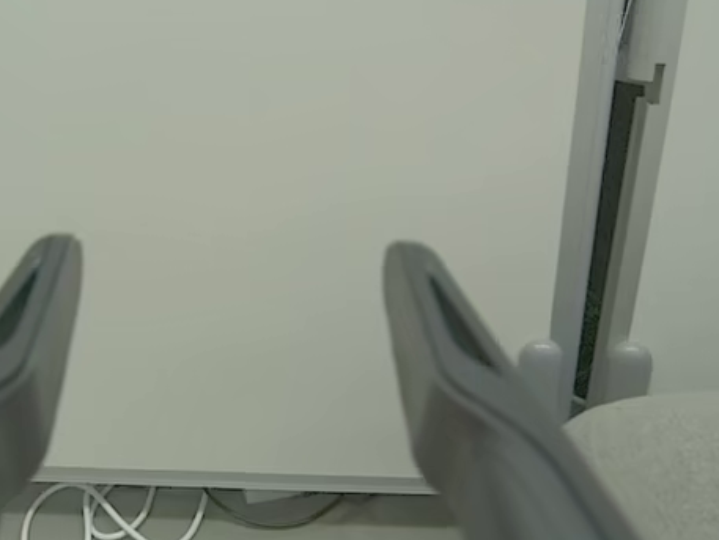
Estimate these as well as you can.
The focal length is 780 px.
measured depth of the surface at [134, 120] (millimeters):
660
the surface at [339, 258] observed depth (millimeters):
726
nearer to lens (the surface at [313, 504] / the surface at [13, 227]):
surface at [13, 227]
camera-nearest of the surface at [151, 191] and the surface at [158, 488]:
surface at [151, 191]
